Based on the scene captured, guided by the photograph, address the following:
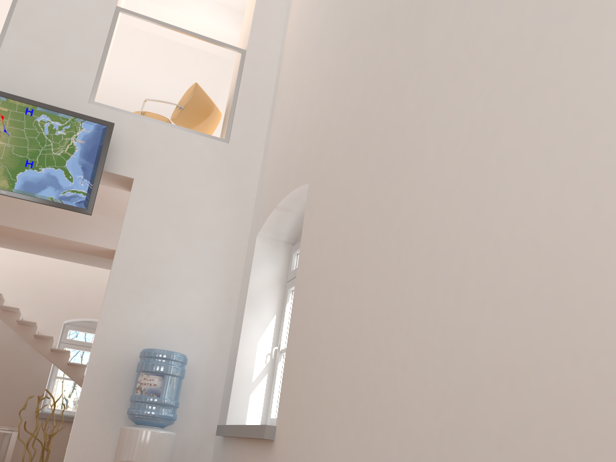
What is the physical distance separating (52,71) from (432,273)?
4471 millimetres

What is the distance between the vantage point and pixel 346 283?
3.05 meters

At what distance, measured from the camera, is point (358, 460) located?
246cm

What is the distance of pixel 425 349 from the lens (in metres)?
2.17

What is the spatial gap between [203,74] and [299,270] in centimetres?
293

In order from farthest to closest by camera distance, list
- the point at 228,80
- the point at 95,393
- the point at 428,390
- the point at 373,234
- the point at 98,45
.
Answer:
the point at 228,80 → the point at 98,45 → the point at 95,393 → the point at 373,234 → the point at 428,390

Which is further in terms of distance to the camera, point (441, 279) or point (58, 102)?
point (58, 102)

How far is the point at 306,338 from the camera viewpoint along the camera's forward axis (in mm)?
3423

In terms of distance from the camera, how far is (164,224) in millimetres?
5353

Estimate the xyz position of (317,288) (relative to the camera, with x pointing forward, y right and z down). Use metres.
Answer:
(3.45, 0.06, 0.33)

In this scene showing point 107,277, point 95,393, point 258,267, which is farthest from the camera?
point 107,277

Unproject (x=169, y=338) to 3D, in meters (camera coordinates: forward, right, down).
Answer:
(5.08, -1.18, 0.91)

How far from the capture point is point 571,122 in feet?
5.64

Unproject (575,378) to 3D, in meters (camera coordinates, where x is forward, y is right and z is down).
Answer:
(1.47, 0.67, 0.37)

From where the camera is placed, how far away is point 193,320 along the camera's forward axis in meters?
5.19

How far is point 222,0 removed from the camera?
29.2ft

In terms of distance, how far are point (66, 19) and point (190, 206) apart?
6.85ft

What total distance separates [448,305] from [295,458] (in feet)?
4.95

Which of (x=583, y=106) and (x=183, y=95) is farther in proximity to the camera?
(x=183, y=95)

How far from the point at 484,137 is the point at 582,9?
0.52m

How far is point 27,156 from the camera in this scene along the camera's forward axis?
4.96 metres

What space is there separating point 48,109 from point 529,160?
433 centimetres

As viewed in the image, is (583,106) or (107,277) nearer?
(583,106)
